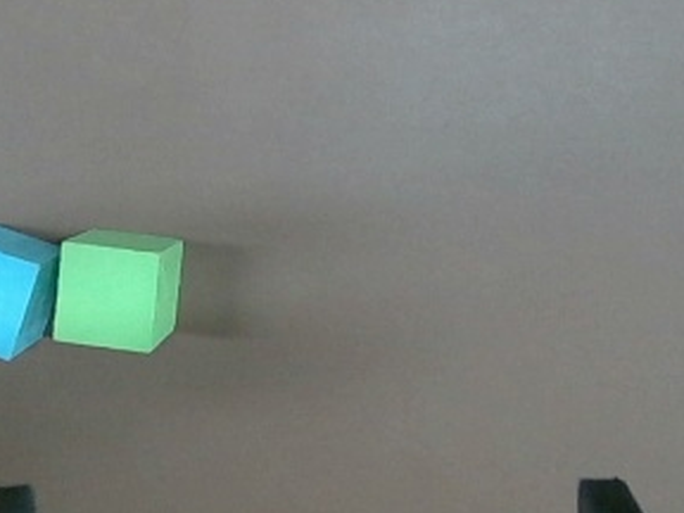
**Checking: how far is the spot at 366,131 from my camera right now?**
23.3 in

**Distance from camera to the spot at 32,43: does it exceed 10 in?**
yes

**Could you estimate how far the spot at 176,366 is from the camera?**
24.4 in

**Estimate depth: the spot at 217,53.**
23.1 in

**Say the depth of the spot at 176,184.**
23.7 in

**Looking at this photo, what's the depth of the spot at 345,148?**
23.4 in

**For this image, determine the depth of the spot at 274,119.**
23.3 in

